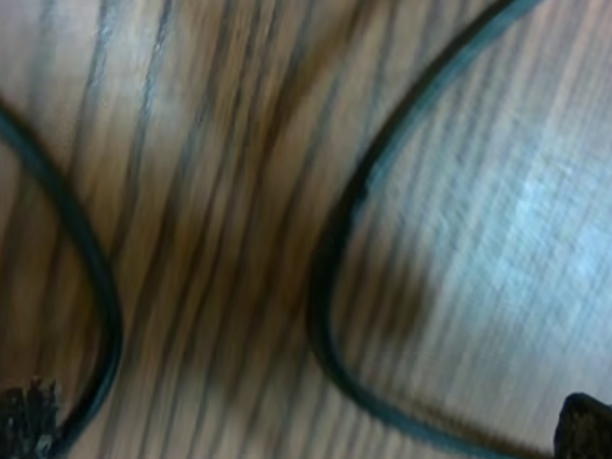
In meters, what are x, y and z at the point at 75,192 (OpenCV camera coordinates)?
(-0.045, -0.007, 0.100)

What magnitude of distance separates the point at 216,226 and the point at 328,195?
2.4cm

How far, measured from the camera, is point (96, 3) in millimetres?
91

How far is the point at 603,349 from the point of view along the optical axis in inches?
5.10

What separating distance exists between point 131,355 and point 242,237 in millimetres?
36

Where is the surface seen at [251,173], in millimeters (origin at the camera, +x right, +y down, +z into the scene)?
(-11, -11, 104)

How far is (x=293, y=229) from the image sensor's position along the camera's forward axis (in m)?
0.109

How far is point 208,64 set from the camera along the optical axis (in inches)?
3.80

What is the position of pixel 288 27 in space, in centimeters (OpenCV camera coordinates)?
(-0.3, -3.8, 9.7)

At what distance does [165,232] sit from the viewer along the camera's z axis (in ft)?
0.345

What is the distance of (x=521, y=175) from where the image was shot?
11.2 cm

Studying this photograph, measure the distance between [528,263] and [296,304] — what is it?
0.054 meters

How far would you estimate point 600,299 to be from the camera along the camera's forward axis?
0.409ft

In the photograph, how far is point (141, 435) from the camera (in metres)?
0.119

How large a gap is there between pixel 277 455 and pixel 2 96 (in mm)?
98

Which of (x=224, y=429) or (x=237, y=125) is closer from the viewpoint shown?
(x=237, y=125)

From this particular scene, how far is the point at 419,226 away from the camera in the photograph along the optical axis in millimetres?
112

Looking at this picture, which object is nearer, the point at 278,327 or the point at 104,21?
the point at 104,21

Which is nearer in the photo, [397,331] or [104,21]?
[104,21]

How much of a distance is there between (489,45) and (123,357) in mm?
100
